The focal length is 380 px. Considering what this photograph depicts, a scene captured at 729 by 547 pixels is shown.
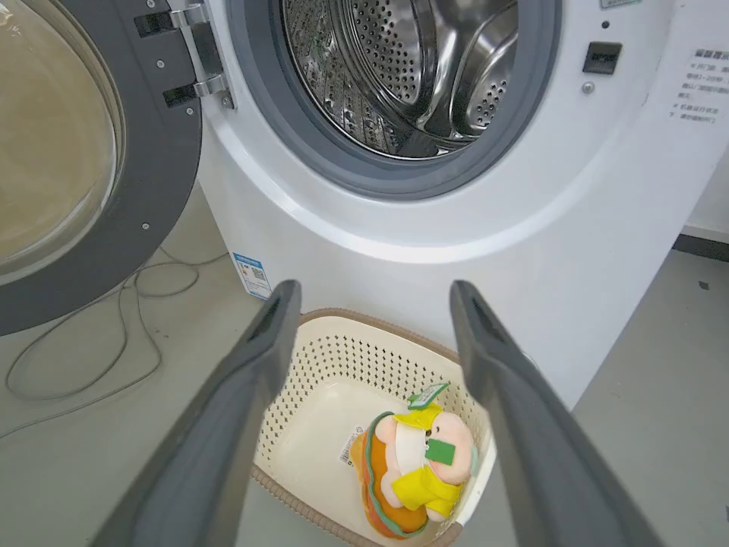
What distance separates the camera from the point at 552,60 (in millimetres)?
287

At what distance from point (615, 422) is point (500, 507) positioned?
22.5 centimetres

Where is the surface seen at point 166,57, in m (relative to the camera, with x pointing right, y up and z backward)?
(-0.216, 0.236, -0.399)

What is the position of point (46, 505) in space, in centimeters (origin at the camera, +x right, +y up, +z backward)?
(-45.7, -33.4, -51.9)

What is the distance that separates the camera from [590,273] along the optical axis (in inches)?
14.46

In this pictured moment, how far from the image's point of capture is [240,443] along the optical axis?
0.069 metres

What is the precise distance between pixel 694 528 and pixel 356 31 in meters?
0.931

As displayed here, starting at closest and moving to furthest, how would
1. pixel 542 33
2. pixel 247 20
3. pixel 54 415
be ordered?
pixel 542 33
pixel 247 20
pixel 54 415

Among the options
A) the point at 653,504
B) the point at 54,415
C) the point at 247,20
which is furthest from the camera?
the point at 54,415

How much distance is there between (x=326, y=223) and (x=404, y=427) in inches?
11.28

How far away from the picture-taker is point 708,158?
0.855ft

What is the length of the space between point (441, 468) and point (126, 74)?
525mm

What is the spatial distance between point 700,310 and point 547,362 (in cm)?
44.4

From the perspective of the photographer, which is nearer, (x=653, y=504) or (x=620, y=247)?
(x=620, y=247)

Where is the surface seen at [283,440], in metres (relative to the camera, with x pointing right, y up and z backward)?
(-0.119, -0.245, -0.551)

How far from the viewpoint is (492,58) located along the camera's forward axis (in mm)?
627

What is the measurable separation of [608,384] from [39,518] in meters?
0.868

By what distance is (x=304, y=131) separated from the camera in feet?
1.545

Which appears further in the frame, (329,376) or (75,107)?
(329,376)

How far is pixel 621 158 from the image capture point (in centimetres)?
28.9

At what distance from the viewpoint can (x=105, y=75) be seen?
1.175ft

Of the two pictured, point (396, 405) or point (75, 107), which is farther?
point (396, 405)

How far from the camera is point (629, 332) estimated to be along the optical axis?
2.145 ft
